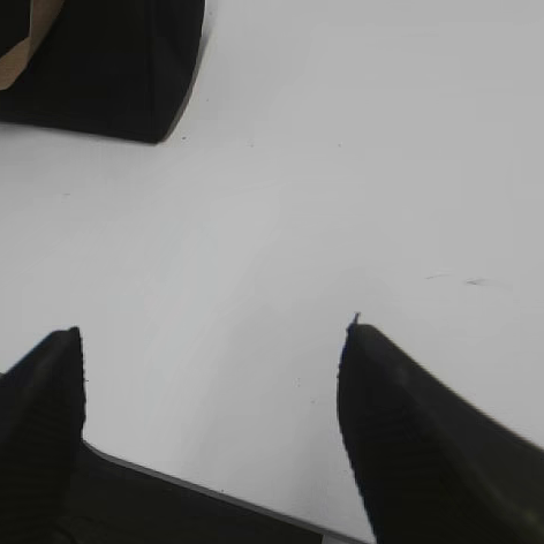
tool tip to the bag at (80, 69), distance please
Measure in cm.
My estimate: 33.9 centimeters.

